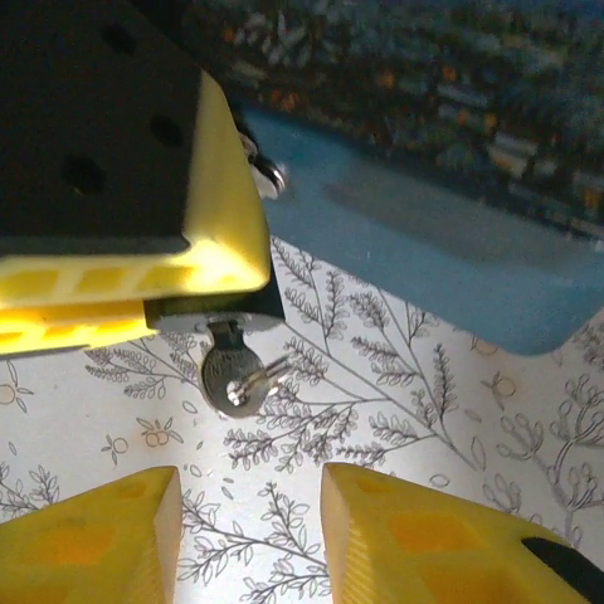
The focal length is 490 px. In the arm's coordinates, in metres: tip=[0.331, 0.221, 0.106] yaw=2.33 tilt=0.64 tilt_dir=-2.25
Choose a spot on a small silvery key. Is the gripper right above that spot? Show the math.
Small silvery key: pixel (232, 375)
Where the gripper would land: (273, 443)
Gap right in the picture ~ -0.004 m
Gap up in the picture ~ 0.022 m
Picture right, in the arm's axes = (cos(yaw), sin(yaw)) = (cos(2.33), sin(2.33)) = (-0.688, 0.725)
Picture up, in the arm's axes = (-sin(yaw), cos(yaw)) = (-0.725, -0.688)
Move = gap right * picture right + gap up * picture up = -0.004 * (-0.688, 0.725) + 0.022 * (-0.725, -0.688) = (-0.013, -0.018) m
Goal = tip + move = (0.331, 0.221) + (-0.013, -0.018) = (0.318, 0.203) m
Distance to move = sqrt((-0.013)**2 + (-0.018)**2) = 0.022 m
Lined up (within 0.02 m)? 0.022 >= 0.02, so no
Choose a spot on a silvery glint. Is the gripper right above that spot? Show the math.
Silvery glint: pixel (267, 174)
Where the gripper would land: (273, 443)
Gap right in the picture ~ 0.004 m
Gap up in the picture ~ 0.067 m
Picture right, in the arm's axes = (cos(yaw), sin(yaw)) = (cos(2.33), sin(2.33)) = (-0.688, 0.725)
Picture up, in the arm's axes = (-sin(yaw), cos(yaw)) = (-0.725, -0.688)
Move = gap right * picture right + gap up * picture up = 0.004 * (-0.688, 0.725) + 0.067 * (-0.725, -0.688) = (-0.051, -0.043) m
Goal = tip + move = (0.331, 0.221) + (-0.051, -0.043) = (0.280, 0.178) m
Distance to move = sqrt((-0.051)**2 + (-0.043)**2) = 0.067 m
Lined up (within 0.02 m)? 0.067 >= 0.02, so no
